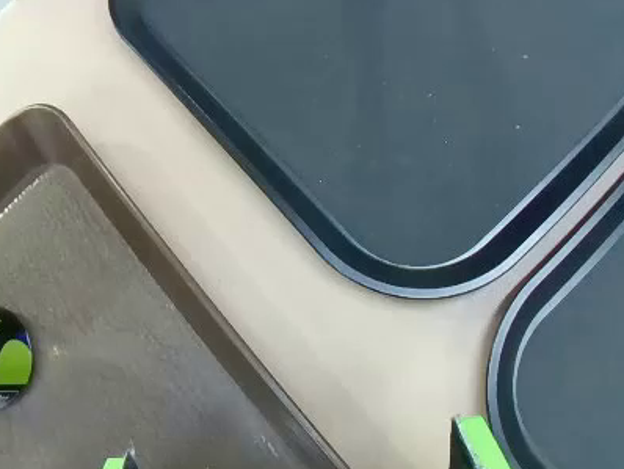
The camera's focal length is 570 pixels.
Guess how far the brown tray at (79,292) is from the lens. No need to be exact. (Use 'none' if it's out of view.)
approximately 0.25 m
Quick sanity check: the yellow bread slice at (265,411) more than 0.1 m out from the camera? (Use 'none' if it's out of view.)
none
